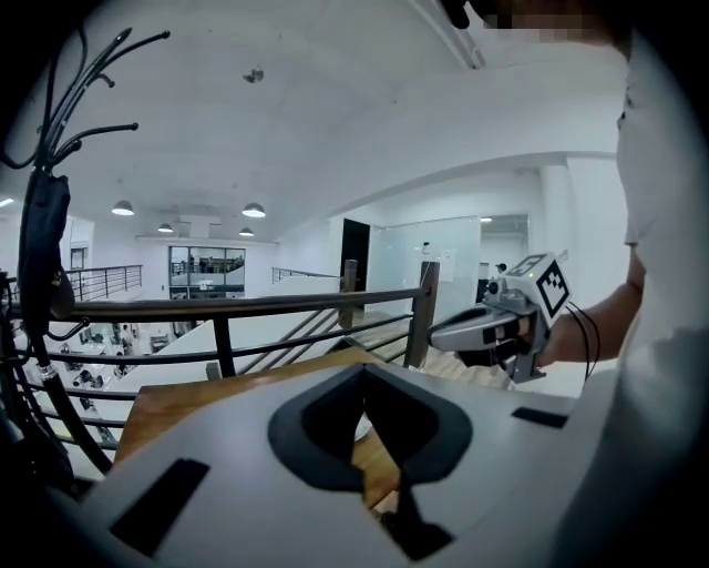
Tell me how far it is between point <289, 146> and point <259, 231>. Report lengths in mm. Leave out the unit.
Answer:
3538
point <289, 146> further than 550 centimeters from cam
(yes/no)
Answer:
no
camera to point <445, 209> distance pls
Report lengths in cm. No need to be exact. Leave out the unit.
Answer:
332
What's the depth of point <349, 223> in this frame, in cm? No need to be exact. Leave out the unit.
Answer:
399
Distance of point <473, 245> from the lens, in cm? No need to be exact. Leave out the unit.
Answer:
288
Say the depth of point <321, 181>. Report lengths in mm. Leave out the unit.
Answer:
3114
